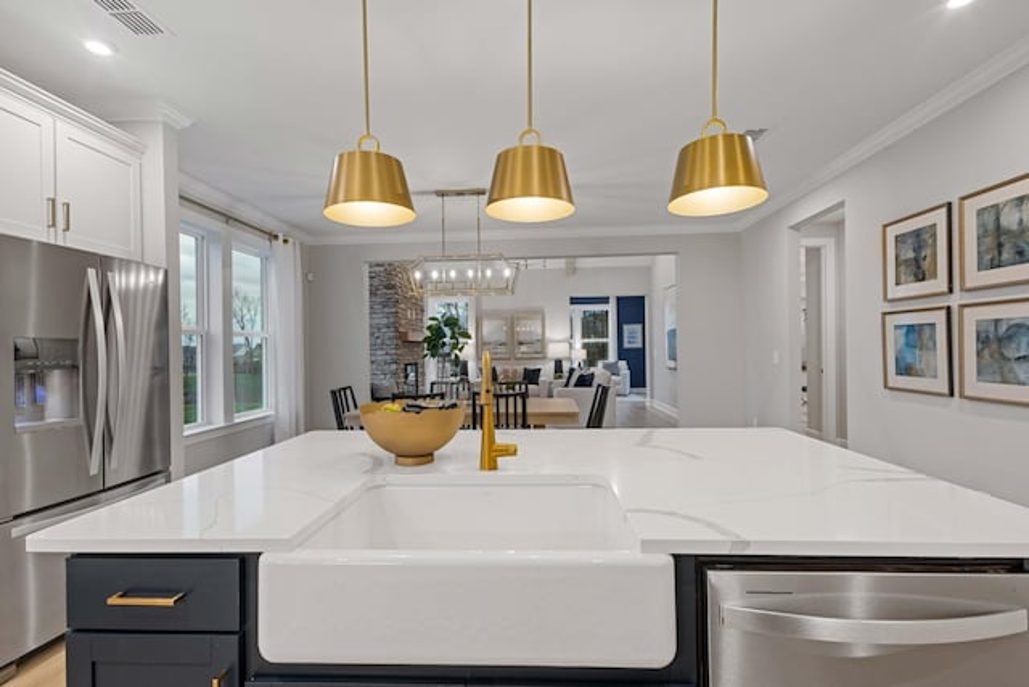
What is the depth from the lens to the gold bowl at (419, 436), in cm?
153.2
